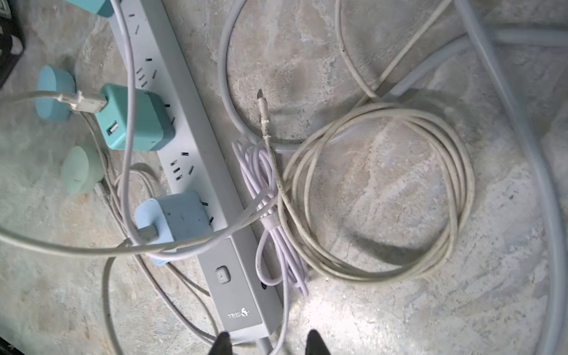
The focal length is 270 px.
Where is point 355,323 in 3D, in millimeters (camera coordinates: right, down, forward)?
(53, 103, 207)

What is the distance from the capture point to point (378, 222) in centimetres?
19.8

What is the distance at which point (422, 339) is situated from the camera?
0.627 feet

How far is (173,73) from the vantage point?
8.89 inches

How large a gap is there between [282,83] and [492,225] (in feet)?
0.542

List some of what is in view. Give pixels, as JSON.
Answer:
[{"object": "white coiled cable", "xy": [379, 190]}]

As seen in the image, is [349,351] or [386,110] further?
[349,351]

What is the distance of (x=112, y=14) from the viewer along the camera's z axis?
0.240m

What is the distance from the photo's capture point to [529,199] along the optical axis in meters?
0.168

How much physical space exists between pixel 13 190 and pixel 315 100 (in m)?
0.486

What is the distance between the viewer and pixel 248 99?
9.08 inches

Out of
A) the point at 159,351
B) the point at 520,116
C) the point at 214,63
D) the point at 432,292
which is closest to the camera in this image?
the point at 520,116

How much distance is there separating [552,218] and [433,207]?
5.6 centimetres

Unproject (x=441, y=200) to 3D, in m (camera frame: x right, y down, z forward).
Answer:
(0.100, 0.014, 0.184)

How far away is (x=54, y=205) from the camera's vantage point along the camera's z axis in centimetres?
35.2

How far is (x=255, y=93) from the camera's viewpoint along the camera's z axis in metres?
0.228

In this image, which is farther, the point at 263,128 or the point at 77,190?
the point at 77,190

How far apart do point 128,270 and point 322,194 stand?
245 mm
